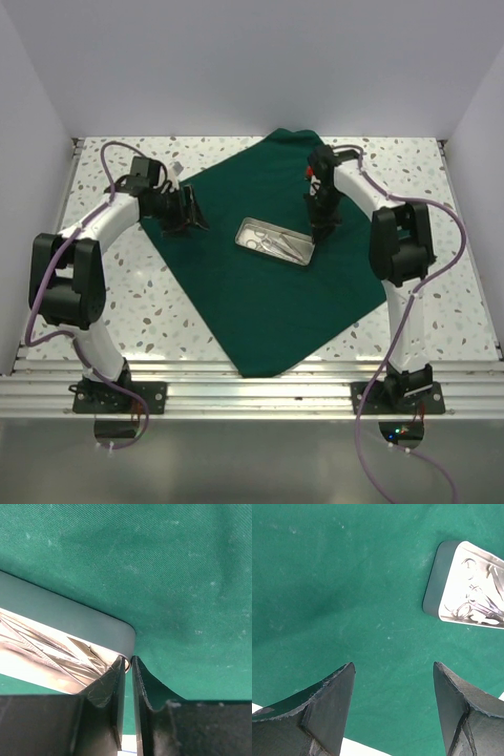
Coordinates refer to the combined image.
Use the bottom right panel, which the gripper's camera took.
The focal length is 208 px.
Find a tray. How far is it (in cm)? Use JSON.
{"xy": [437, 580], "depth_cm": 23.0}
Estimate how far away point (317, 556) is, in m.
0.165
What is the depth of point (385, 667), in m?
0.247
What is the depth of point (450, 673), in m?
0.117
